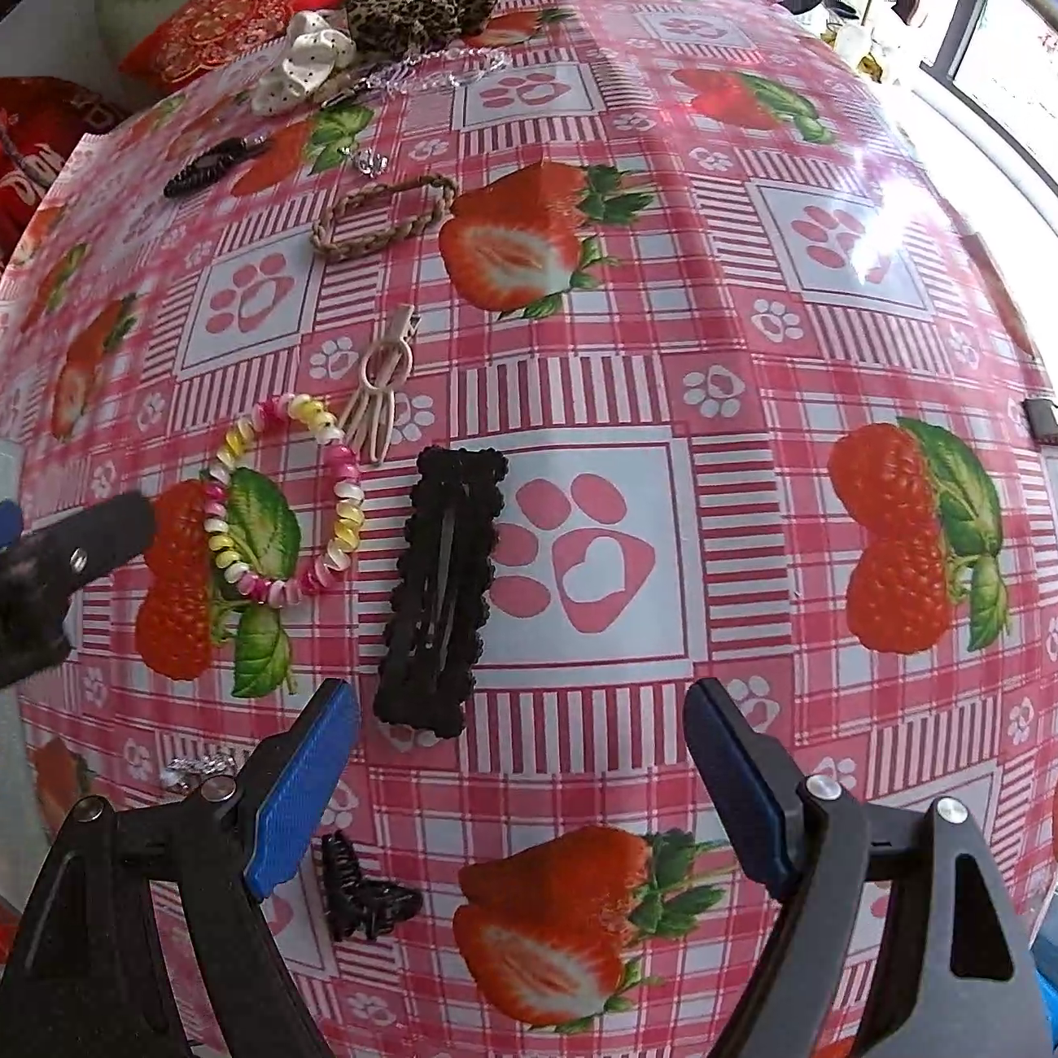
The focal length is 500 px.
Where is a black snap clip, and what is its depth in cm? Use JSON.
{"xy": [443, 595], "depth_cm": 13.7}
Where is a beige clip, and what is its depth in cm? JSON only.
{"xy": [378, 383], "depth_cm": 15.3}
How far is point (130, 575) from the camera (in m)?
0.16
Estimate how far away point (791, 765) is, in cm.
7.8
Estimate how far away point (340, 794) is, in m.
0.14
